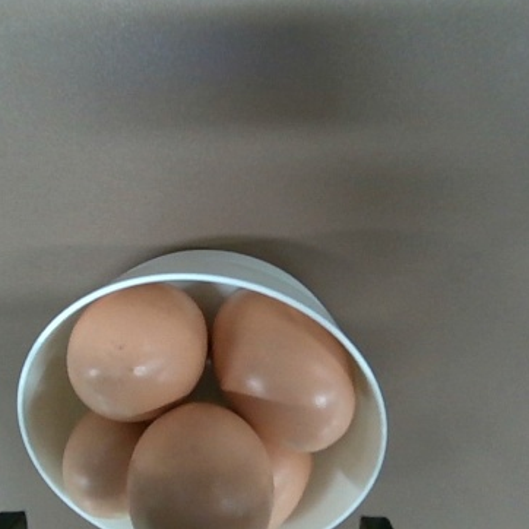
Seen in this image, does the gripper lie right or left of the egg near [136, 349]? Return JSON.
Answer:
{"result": "right"}
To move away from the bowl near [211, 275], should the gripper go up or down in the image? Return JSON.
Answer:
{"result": "down"}
